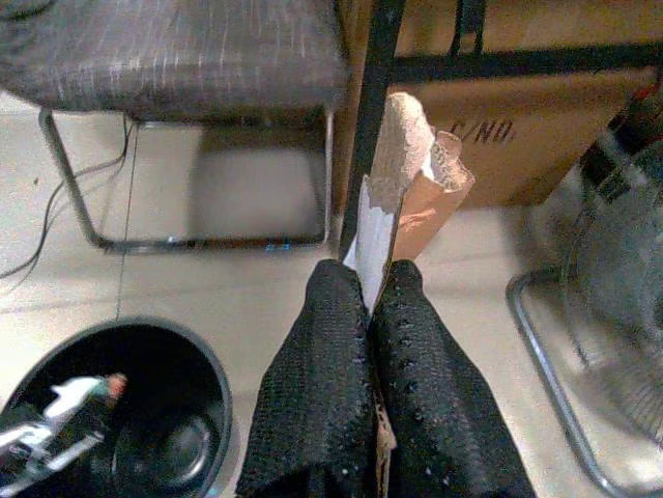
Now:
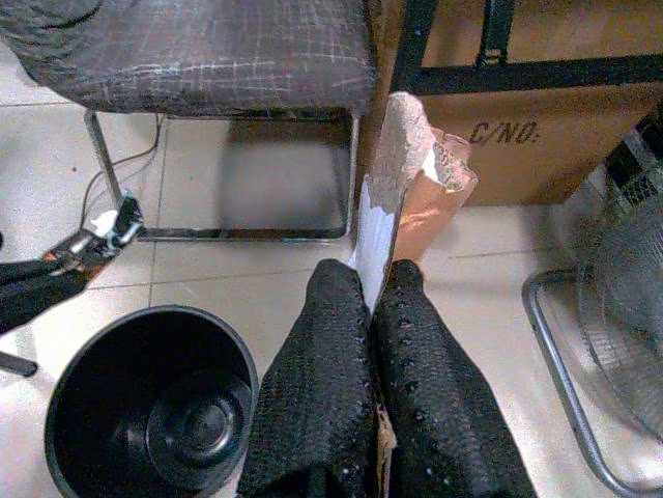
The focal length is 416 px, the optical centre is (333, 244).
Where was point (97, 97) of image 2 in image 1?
[52, 95]
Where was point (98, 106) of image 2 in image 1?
[53, 105]
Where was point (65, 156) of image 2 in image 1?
[26, 168]
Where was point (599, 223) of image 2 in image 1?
[577, 223]
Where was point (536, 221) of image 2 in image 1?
[516, 223]
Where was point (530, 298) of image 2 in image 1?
[515, 300]
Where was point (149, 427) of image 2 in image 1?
[116, 454]
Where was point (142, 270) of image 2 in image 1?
[110, 284]
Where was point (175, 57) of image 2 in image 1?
[136, 53]
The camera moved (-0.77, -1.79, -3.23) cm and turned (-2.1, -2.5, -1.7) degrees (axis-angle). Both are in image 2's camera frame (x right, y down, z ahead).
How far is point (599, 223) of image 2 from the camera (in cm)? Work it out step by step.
Match in image 1: (577, 223)
Lens distortion: small
With the camera's turn undone = (577, 223) rotated by (2.1, 2.5, 1.7) degrees = (603, 215)
Parallax in y = 215 − 223 = -8 px, too small to triangulate
Estimated depth ≈ 99.2 cm
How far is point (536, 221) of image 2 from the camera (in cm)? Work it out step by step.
Match in image 1: (516, 223)
Lens distortion: small
With the camera's turn undone = (516, 223) rotated by (2.1, 2.5, 1.7) degrees = (539, 213)
Parallax in y = 213 − 221 = -8 px, too small to triangulate
Estimated depth ≈ 99.7 cm
